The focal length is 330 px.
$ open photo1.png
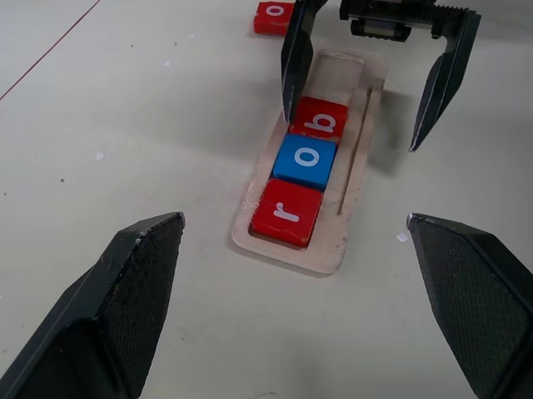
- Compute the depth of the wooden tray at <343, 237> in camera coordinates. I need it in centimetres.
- 16.9 cm.
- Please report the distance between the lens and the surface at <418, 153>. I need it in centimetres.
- Depth: 19.9 cm.
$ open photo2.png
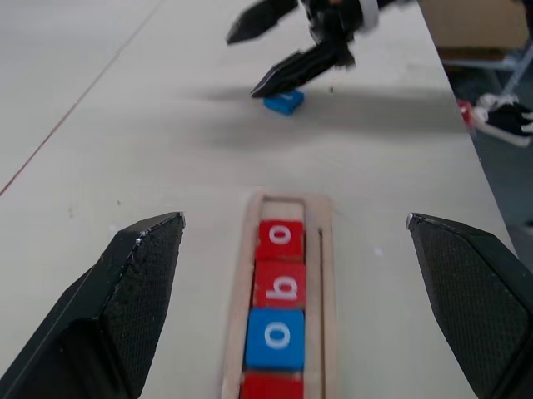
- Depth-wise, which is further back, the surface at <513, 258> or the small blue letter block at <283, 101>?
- The small blue letter block at <283, 101>, I'd say.
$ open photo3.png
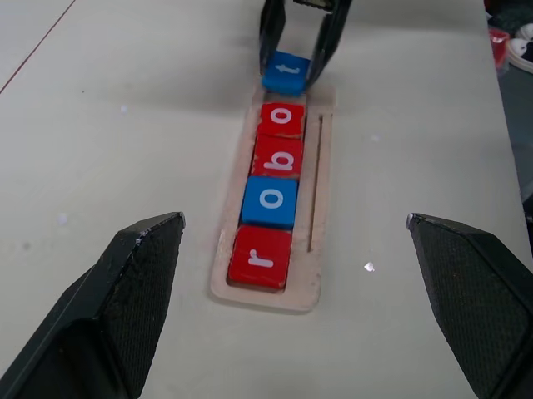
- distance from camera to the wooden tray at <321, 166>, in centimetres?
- Approximately 21.5 cm.
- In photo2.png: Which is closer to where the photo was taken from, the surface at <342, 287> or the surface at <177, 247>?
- The nearer one is the surface at <177, 247>.
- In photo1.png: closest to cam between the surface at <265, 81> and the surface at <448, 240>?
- Should be the surface at <448, 240>.
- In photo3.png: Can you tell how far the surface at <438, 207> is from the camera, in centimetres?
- About 20.4 cm from the camera.
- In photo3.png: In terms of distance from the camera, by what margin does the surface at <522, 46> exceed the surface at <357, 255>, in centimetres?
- My estimate is 105.7 cm.
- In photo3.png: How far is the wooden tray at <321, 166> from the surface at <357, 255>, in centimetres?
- Around 6.3 cm, point to point.
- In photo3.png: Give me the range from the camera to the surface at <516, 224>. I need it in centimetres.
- The depth is 19.9 cm.
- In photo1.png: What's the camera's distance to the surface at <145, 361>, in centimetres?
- Roughly 7.4 cm from the viewpoint.
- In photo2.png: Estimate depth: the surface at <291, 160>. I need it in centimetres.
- Looks like 27.5 cm.
